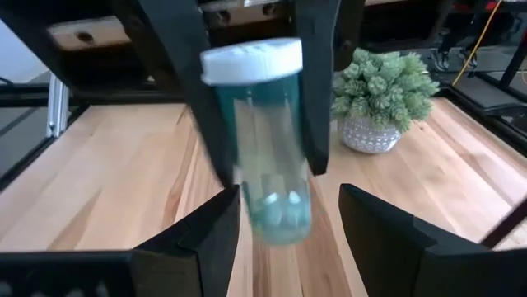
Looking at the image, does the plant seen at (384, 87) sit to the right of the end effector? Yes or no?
yes
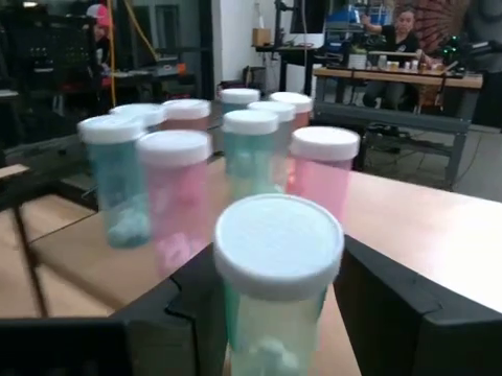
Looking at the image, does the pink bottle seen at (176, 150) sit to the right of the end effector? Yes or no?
no
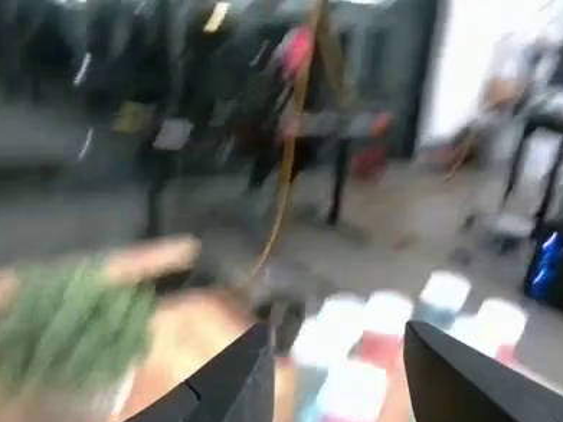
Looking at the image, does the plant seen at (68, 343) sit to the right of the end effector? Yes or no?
no
